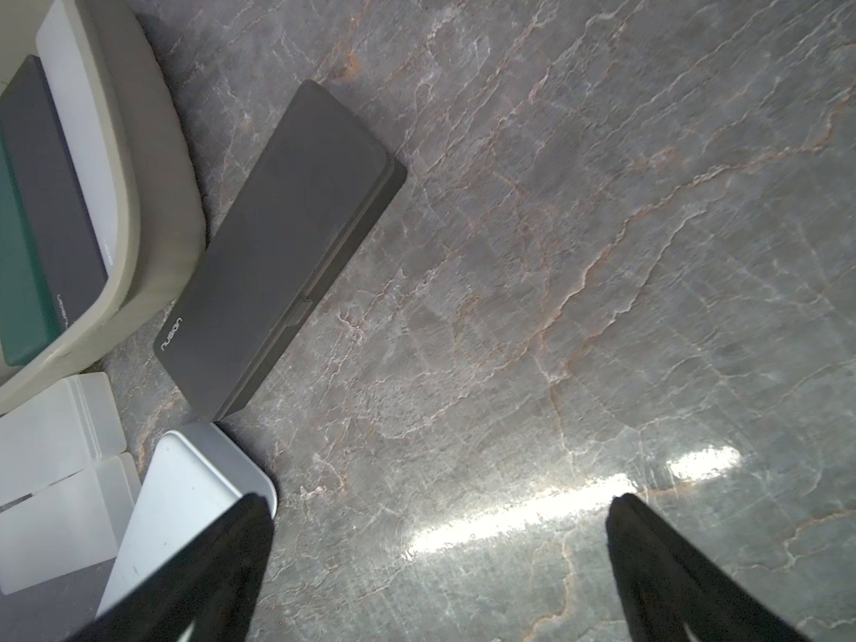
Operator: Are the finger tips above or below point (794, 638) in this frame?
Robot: Above
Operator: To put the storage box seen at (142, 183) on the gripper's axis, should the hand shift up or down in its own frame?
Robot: Up
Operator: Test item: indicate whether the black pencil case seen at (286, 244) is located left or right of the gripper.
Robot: Left
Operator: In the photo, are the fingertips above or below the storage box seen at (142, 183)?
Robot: Below
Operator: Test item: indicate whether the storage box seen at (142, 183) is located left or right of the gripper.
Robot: Left
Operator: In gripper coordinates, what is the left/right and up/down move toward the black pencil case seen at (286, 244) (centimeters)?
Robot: Left 8.3 cm, up 3.0 cm
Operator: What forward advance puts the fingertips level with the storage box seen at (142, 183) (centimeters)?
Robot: About 15.2 cm
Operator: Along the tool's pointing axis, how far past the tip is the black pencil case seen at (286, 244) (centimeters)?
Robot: About 13.1 cm
